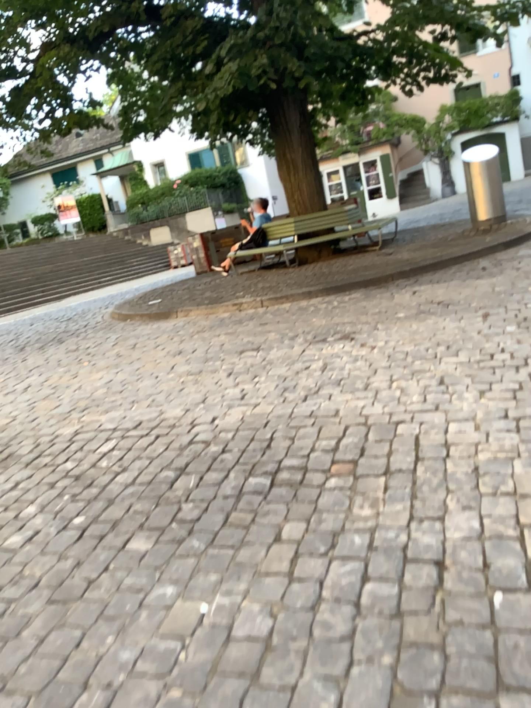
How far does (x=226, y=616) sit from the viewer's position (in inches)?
71.7

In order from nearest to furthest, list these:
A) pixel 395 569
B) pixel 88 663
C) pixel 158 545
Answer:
1. pixel 88 663
2. pixel 395 569
3. pixel 158 545

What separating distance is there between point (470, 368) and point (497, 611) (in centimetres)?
206

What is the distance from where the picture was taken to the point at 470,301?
495 cm

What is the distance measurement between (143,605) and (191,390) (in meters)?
2.31

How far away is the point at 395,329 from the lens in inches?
184

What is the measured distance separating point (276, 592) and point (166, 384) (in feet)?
8.90

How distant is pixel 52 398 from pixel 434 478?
337cm

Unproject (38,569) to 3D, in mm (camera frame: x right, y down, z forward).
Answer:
(-891, 883, 2287)

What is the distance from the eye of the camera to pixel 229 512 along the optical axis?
245cm

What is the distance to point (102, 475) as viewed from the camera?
3.03 m

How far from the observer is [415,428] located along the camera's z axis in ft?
9.48

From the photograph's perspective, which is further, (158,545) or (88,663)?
(158,545)

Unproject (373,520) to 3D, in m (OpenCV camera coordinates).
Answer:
(0.41, 0.66, 2.19)

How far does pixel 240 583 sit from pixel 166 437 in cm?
153

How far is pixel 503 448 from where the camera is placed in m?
2.51

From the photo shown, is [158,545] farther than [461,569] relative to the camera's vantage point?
Yes

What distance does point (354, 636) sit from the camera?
166cm

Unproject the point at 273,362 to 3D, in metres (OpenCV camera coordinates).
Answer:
(0.07, 0.12, 4.43)

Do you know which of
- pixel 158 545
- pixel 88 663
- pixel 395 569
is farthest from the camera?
pixel 158 545

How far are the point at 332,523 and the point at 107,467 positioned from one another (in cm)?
142

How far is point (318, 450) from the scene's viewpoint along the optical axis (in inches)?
113
